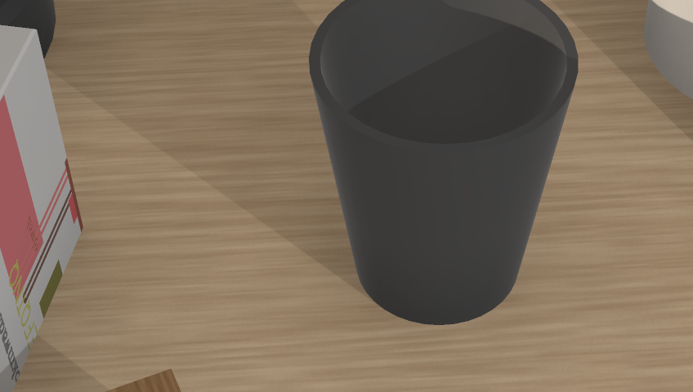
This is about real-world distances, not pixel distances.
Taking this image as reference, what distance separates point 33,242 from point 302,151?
0.101 meters

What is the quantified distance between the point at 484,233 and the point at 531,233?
0.203ft

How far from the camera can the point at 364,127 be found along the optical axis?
37.2 centimetres

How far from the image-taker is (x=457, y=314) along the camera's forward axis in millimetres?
429

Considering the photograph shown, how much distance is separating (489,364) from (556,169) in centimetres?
8.2

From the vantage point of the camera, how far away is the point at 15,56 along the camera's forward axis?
394 millimetres

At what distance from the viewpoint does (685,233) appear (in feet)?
1.493

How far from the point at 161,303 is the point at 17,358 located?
0.151 ft

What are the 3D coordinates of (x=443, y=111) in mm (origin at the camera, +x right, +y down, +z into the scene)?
(29, -25, 440)

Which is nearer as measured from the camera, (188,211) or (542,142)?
(542,142)

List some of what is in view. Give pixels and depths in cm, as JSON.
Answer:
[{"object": "cup", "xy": [441, 88], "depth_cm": 43.5}]

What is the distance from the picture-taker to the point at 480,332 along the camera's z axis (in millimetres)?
431

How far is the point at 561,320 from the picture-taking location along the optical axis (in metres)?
0.433

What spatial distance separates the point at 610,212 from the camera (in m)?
0.462

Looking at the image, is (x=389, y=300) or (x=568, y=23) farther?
(x=568, y=23)

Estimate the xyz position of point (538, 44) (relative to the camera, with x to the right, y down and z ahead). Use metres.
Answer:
(0.053, -0.042, 0.406)

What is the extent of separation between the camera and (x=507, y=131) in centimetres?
43.3

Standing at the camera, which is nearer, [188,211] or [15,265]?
[15,265]
